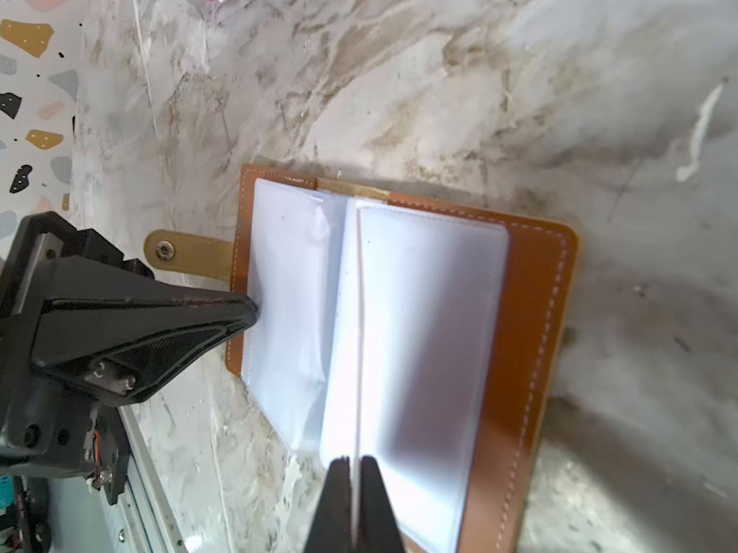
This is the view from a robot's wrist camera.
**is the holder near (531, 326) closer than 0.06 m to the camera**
Nope

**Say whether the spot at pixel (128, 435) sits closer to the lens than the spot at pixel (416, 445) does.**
Nope

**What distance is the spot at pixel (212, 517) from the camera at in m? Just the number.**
0.253

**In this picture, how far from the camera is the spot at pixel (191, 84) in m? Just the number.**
0.252

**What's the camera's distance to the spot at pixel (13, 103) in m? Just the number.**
0.504

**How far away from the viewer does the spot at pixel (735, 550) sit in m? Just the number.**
0.087

